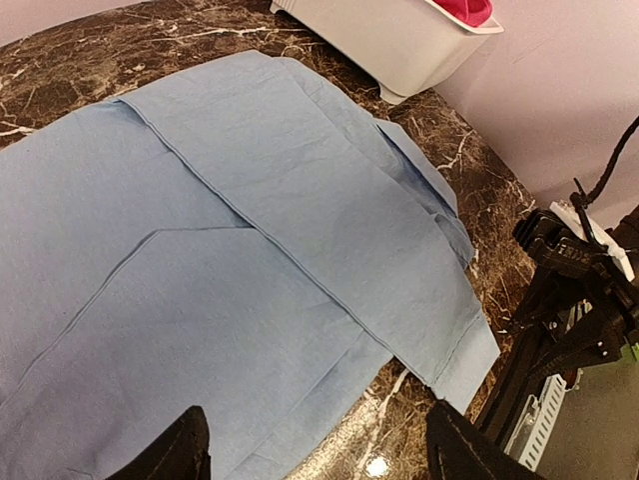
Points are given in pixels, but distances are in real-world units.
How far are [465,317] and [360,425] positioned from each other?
14.8 centimetres

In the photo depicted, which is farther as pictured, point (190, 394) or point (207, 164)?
point (207, 164)

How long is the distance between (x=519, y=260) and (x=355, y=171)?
0.276m

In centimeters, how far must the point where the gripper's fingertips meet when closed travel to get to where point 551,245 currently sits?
14.9

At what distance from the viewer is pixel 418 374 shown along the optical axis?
10.31 inches

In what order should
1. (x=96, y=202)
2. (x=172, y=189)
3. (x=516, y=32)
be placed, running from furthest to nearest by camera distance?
(x=516, y=32), (x=172, y=189), (x=96, y=202)

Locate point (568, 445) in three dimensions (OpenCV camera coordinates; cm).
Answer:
(33.9, 26.8, 30.5)

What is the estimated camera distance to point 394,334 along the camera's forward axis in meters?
0.274

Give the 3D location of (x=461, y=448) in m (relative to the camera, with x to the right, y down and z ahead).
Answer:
(0.036, 0.049, 0.065)

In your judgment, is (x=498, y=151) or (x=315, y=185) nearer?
(x=315, y=185)

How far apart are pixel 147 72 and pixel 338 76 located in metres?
0.264

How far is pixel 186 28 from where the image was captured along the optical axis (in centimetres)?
39.4

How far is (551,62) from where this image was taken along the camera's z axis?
1.448 ft

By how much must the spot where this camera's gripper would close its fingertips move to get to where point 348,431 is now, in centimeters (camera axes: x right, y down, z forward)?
(2.7, 9.5, 14.8)

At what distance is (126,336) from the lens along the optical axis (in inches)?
8.10

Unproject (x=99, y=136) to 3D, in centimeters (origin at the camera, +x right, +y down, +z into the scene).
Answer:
(-19.5, -9.7, 26.5)

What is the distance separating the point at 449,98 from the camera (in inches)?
24.51

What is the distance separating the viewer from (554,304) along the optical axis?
0.762ft

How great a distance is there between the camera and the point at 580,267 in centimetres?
15.8

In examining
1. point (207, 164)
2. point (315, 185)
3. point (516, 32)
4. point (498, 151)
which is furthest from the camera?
point (498, 151)

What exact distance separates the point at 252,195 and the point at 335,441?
0.707 feet

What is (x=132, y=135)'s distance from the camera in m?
0.279

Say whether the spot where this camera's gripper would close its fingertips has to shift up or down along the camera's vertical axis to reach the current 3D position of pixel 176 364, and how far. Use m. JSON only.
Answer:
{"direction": "down", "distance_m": 0.029}

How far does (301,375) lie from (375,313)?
0.083m

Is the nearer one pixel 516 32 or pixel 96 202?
pixel 96 202

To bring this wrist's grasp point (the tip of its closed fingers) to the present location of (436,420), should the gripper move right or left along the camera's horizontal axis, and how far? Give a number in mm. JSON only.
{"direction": "right", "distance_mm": 31}

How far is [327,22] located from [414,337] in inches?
17.21
